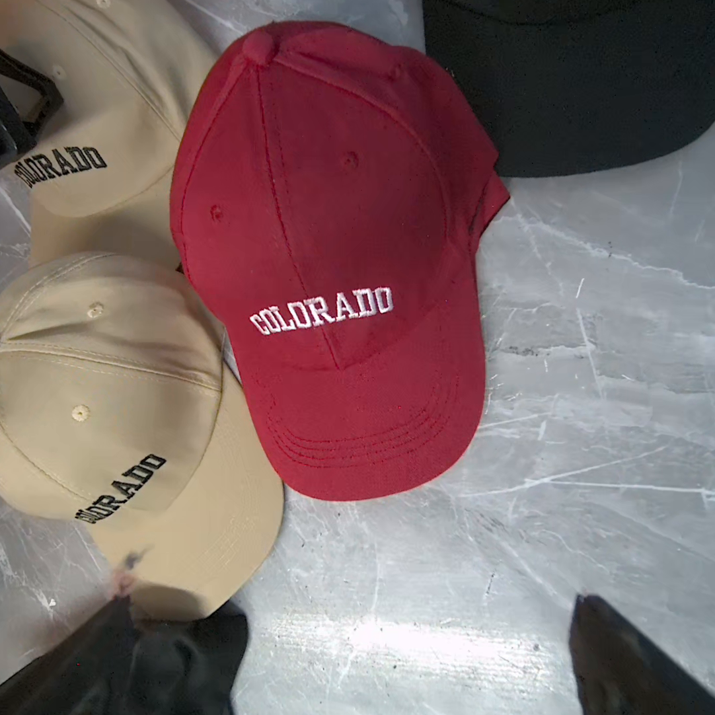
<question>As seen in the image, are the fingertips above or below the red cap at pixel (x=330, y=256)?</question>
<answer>Below.</answer>
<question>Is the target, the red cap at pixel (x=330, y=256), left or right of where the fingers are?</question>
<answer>Left.</answer>
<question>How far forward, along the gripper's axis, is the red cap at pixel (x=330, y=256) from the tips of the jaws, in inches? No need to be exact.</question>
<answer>6 in.</answer>
